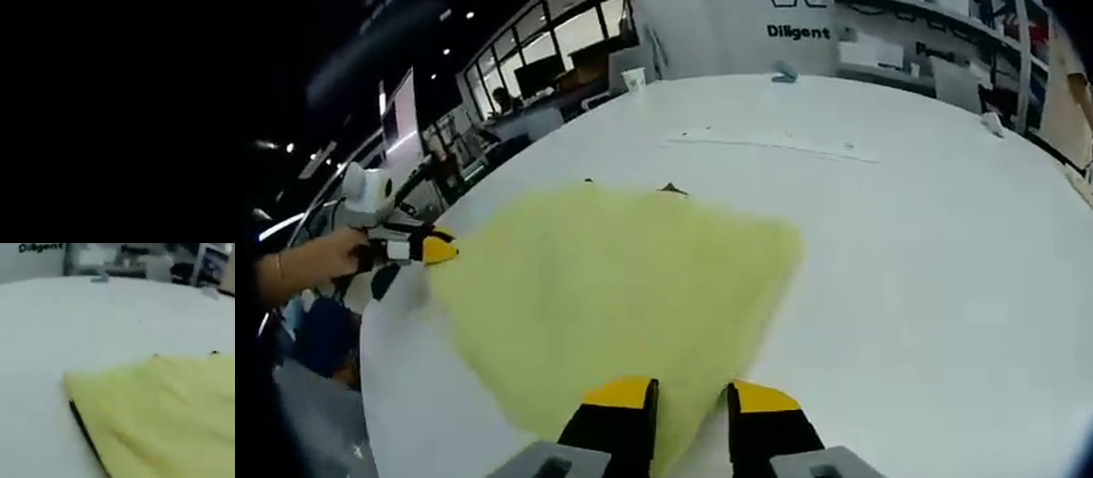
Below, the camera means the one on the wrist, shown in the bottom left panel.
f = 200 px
Operator: Work out how far the pale yellow fabric garment near (207, 425) is from the camera's viewpoint. [cm]
Robot: Approximately 17.7 cm
Operator: Work out how far the surface at (85, 258) is from the camera's viewpoint. [cm]
Robot: Approximately 181.0 cm
Operator: Work out how far the template near (88, 438) is from the camera's viewpoint. [cm]
Robot: Approximately 15.9 cm
Operator: Work out how far the surface at (200, 435) is from the camera's viewpoint. [cm]
Robot: Approximately 16.6 cm
Operator: Work out how far the surface at (80, 418) is from the camera's viewpoint. [cm]
Robot: Approximately 17.5 cm
